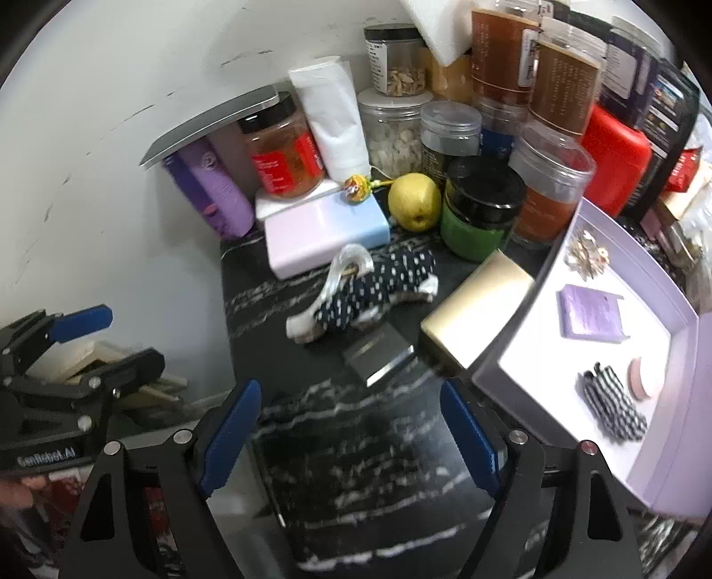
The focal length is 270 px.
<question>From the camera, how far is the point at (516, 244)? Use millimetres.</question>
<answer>244 mm</answer>
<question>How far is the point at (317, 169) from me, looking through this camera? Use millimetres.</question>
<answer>258 mm</answer>
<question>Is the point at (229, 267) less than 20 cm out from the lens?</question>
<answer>no</answer>
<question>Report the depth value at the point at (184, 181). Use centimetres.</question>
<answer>22.0 cm</answer>
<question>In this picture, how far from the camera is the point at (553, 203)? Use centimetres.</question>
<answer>17.9 cm</answer>
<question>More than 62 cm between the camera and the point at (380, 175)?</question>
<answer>no</answer>
